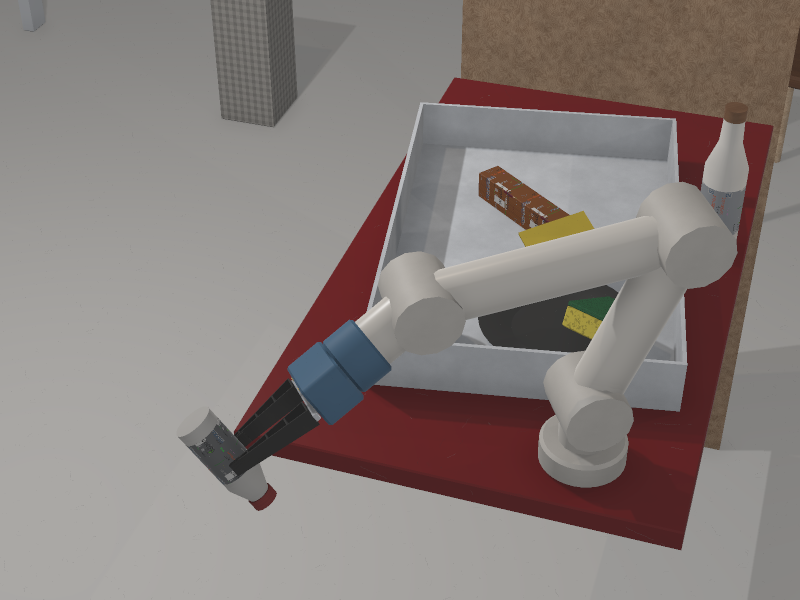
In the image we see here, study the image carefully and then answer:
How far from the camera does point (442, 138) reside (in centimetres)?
219.2

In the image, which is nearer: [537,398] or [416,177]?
[537,398]

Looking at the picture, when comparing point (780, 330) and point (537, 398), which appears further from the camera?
point (780, 330)

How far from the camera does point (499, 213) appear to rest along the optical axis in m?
2.04

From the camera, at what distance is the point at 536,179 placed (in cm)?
211.5

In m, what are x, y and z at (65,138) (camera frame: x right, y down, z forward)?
(-0.932, -0.450, 3.803)

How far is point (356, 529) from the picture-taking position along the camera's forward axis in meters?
2.63

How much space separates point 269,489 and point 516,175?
31.48 inches

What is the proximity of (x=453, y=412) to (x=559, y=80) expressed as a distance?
0.93 meters

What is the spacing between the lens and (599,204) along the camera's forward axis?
205.8 cm

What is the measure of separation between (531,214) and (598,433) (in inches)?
20.22

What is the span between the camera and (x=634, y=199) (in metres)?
2.07

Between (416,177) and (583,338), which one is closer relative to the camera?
(583,338)

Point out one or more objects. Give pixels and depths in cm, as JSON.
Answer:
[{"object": "box", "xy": [516, 199], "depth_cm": 199.5}]

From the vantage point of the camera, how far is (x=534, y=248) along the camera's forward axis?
1472 mm

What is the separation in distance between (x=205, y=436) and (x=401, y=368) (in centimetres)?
33.1

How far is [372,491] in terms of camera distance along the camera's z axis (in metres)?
2.71

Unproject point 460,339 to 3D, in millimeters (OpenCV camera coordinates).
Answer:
(80, 52, 1802)
